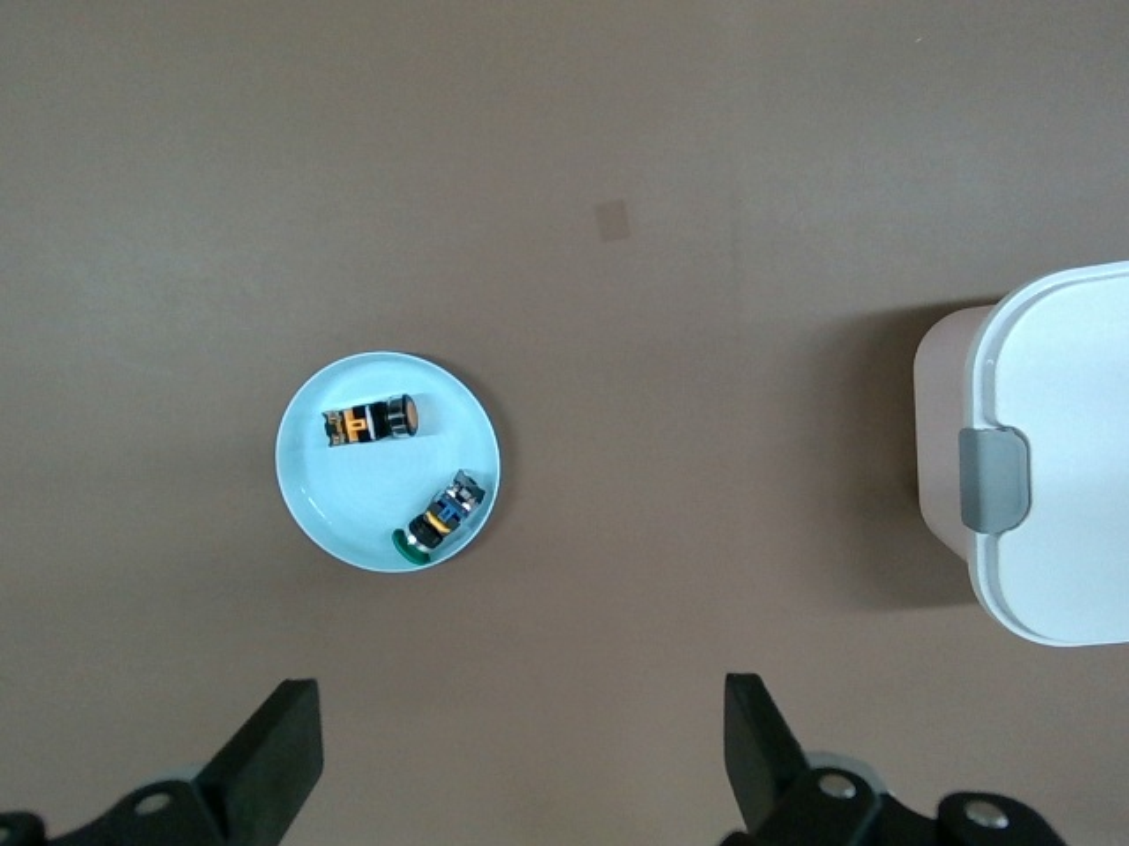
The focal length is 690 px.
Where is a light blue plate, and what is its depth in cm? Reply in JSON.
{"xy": [325, 496], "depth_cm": 58.1}
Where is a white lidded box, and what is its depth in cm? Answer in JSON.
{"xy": [1059, 459], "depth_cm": 40.4}
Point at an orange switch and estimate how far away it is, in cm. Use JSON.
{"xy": [369, 422], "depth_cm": 53.3}
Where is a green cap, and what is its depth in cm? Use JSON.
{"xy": [438, 517], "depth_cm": 54.6}
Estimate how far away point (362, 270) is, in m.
0.55
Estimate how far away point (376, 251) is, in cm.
54.9
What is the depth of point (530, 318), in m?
0.55
